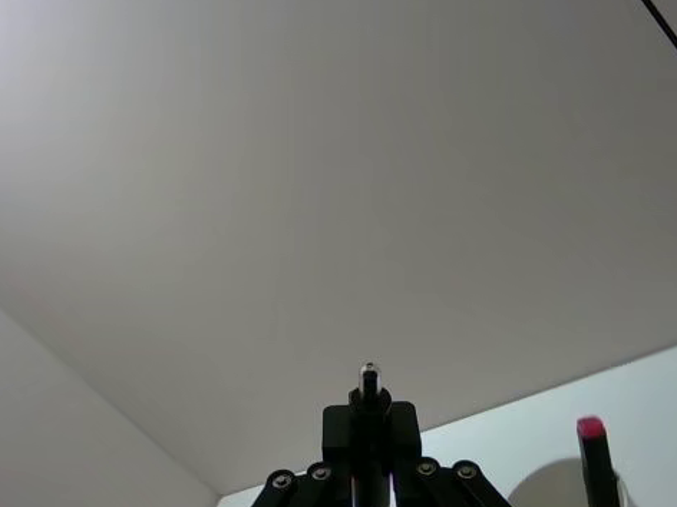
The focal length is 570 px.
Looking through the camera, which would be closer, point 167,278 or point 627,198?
point 627,198

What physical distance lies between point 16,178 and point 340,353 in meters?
0.44

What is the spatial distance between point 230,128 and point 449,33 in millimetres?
223

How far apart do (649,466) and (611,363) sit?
0.12 meters

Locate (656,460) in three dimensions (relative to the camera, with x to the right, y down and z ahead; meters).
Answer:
(0.242, 0.158, 0.420)

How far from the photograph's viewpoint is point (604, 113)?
419 millimetres

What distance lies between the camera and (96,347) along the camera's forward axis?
0.86 metres

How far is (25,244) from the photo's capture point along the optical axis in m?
0.75

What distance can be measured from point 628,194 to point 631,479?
0.738 ft

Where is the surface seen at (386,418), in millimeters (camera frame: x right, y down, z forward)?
(14, 48, 163)

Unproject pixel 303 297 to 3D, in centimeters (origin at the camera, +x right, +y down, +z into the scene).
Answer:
(-4.0, 5.0, 64.7)

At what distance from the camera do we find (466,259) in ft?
1.78

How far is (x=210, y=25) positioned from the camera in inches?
18.84

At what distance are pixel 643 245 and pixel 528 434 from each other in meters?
0.21

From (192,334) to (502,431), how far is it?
41.2 centimetres

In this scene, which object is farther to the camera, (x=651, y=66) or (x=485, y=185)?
(x=485, y=185)

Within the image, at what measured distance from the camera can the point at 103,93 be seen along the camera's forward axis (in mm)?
561

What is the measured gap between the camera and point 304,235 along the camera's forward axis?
0.59 metres

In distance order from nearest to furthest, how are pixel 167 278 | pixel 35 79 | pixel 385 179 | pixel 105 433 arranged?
pixel 385 179 → pixel 35 79 → pixel 167 278 → pixel 105 433

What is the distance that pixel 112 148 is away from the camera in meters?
0.60

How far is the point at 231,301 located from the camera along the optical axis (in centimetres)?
69.2

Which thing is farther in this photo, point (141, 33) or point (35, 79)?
point (35, 79)

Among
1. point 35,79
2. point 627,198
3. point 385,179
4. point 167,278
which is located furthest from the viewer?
point 167,278
